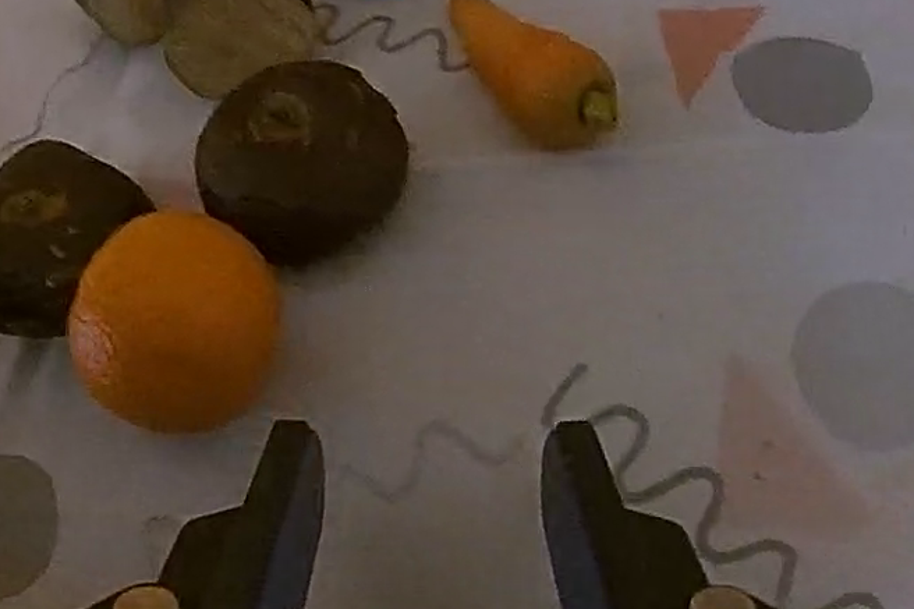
Is a leftward move in the image the correct choice for getting from the dark round fruit @ (x=305, y=152) to the carrot?
no
Panning which way, right or left, would be a mistake if you want the dark round fruit @ (x=305, y=152) centred in the shot?
right
A hand sweeping in sideways from the left side of the frame would come level with which one first, the carrot or the orange @ (x=173, y=315)?
the orange
In top-left-origin pixel coordinates, is the y of the orange @ (x=173, y=315) minus the y of the carrot negative or positive?
positive
